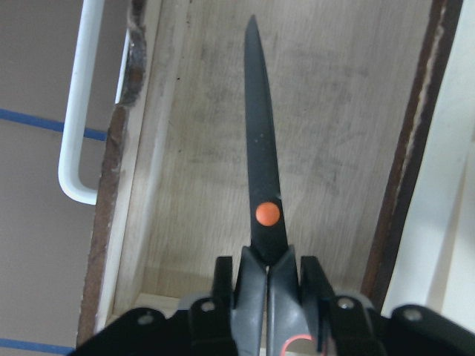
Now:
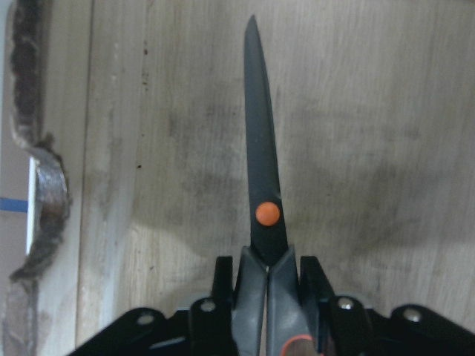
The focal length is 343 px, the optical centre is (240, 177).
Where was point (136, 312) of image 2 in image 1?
on the gripper
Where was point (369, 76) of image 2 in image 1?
[337, 31]
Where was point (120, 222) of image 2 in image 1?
[166, 107]
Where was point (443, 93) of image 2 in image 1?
[386, 47]
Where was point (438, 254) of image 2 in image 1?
[377, 158]
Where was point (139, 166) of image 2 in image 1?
[178, 78]
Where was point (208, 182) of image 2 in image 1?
[224, 93]
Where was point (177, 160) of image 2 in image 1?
[204, 76]
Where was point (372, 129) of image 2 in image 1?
[337, 67]
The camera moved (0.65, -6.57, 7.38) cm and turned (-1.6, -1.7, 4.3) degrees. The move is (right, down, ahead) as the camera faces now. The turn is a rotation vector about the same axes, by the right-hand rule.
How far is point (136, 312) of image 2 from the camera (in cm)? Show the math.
In image 1: it moves with the camera, so can't triangulate
Depth ≈ 10.7 cm
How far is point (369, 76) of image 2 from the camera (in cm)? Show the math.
In image 1: (337, 31)
Lens distortion: small
Without the rotation = (337, 31) rotated by (1.6, 1.7, -4.3) degrees = (338, 11)
Disparity in y = 11 - 76 = -65 px
Pixels from centre = 11 - 177 = -166 px
Depth = (focal length · move down - pixels from centre · move ahead) / disparity = (343 · (-6.57) - (-166) · 7.38) / (-65) = (-2253.51 - (-1225.08)) / (-65) = -1028.43 / (-65) = 15.8 cm
